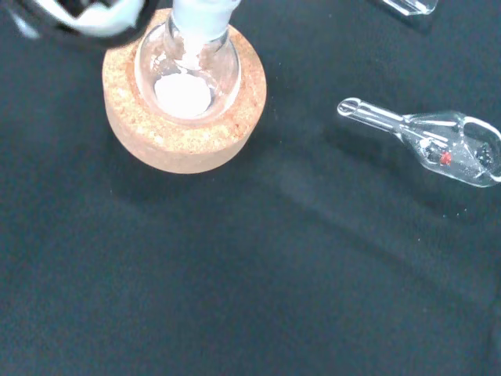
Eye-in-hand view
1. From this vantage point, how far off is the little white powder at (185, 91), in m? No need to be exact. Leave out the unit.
0.22
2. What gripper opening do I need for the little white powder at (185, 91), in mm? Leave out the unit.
25
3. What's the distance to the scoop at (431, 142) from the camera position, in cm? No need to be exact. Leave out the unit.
27
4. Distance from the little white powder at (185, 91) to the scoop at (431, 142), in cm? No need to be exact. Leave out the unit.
14
